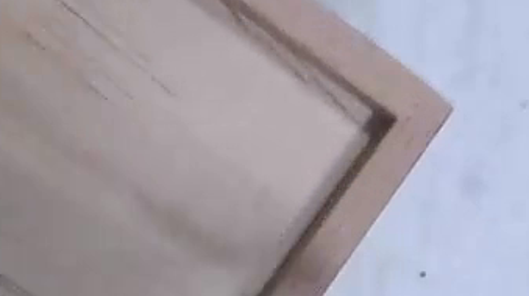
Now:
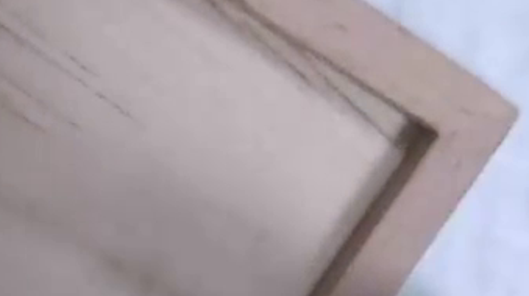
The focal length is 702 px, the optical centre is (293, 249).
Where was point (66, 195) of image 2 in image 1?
[120, 150]
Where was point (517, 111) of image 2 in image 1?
[451, 107]
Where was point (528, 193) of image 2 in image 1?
[458, 172]
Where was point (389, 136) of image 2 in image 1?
[359, 124]
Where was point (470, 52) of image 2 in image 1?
[418, 68]
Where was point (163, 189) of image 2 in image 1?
[192, 150]
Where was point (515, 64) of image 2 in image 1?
[450, 79]
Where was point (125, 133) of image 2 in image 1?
[169, 107]
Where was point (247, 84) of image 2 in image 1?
[260, 79]
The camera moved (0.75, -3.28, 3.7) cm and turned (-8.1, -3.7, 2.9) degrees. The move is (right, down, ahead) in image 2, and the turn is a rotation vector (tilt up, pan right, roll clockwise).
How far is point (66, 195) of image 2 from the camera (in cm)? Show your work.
Same point in image 1: (120, 150)
Lens distortion: small
With the camera's turn undone = (120, 150) rotated by (8.1, 3.7, -2.9) degrees = (156, 56)
Shift in y = 56 - 195 = -139 px
Pixels from centre = 56 - 249 = -193 px
Depth = (focal length * move down - pixels from centre * move ahead) / shift = (702 * (-3.28) - (-193) * 3.7) / (-139) = (-2302.56 - (-714.1)) / (-139) = -1588.46 / (-139) = 11.4 cm
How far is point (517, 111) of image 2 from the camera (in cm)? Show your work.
Same point in image 1: (451, 107)
Lens distortion: small
With the camera's turn undone = (451, 107) rotated by (8.1, 3.7, -2.9) degrees = (497, -13)
Shift in y = -13 - 111 = -124 px
Pixels from centre = -13 - 249 = -262 px
Depth = (focal length * move down - pixels from centre * move ahead) / shift = (702 * (-3.28) - (-262) * 3.7) / (-124) = (-2302.56 - (-969.4)) / (-124) = -1333.16 / (-124) = 10.8 cm
